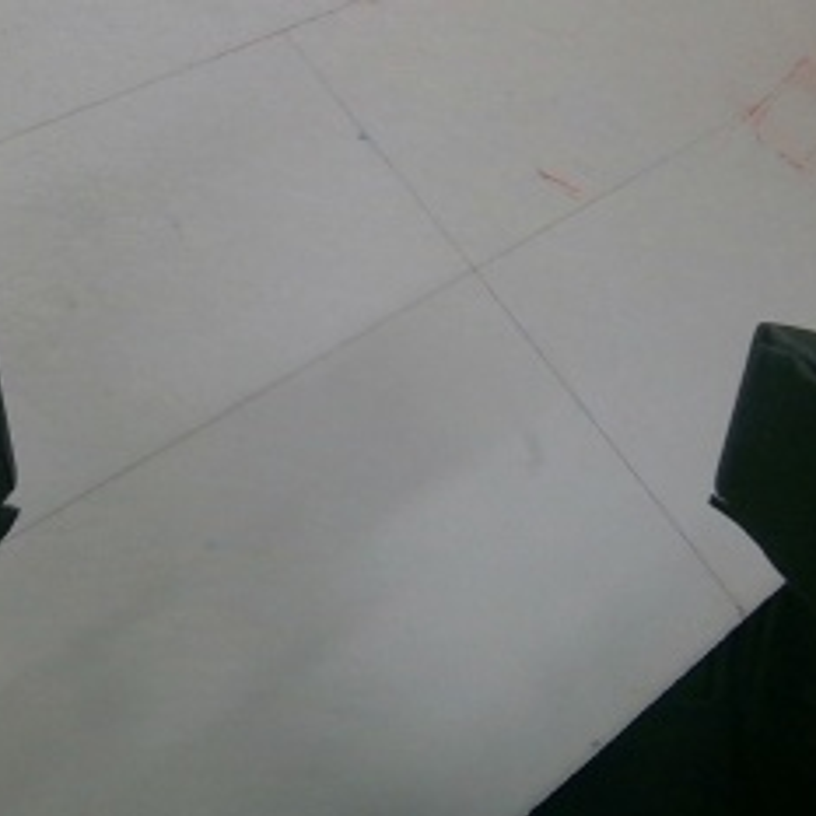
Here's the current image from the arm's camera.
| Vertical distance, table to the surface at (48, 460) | 0 millimetres |
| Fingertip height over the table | 69 millimetres |
